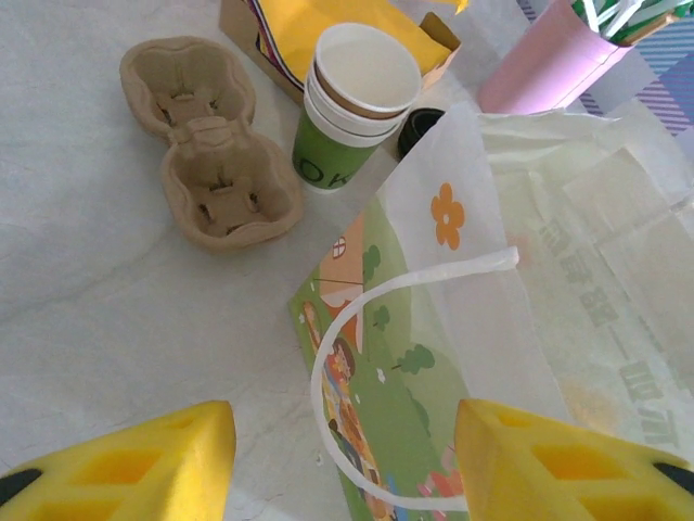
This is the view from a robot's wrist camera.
<question>Give me the fingertip distance to the carrier at column 213, row 141.</question>
<answer>~0.32 m</answer>
<question>Relative to my gripper, is the cups at column 363, row 87 on the left or the right?</question>
<answer>right</answer>
<question>Does the TCP fall short of the cups at column 363, row 87 after 0.49 m along its heading?</question>
<answer>nope</answer>
<question>In the end effector frame, what up/down move lines me up with the cups at column 363, row 87?</question>
<answer>up by 0.05 m</answer>
